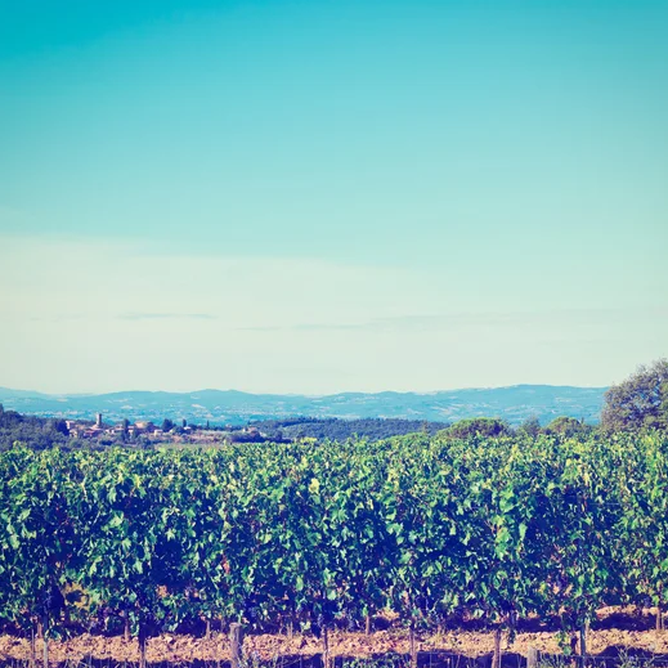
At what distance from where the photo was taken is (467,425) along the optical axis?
5039 centimetres

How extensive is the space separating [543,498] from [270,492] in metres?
4.34

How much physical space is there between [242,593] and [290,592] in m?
0.76

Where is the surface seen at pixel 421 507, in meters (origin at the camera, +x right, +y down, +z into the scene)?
(1.38, 2.74, 11.26)

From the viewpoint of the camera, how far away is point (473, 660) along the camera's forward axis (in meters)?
11.3

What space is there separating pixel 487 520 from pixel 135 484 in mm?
5551

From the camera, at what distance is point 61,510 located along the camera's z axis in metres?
11.2

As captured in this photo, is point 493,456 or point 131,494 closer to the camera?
point 131,494

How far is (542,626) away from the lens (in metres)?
12.7

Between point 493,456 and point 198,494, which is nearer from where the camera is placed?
point 198,494

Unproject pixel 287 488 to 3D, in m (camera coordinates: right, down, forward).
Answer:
(-0.73, 2.45, 11.36)

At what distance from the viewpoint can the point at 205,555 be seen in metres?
11.1

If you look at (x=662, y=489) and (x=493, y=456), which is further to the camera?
(x=493, y=456)

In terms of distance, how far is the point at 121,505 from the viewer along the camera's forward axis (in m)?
11.2

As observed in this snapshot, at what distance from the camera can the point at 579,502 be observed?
11.4 meters

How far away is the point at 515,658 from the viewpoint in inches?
452

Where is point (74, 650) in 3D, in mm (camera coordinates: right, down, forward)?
(-4364, 5324, 12115)

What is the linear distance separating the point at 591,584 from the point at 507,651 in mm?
1953

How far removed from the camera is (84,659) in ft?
38.5

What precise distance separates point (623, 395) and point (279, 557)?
45.7 meters

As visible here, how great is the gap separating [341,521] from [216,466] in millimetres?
3986
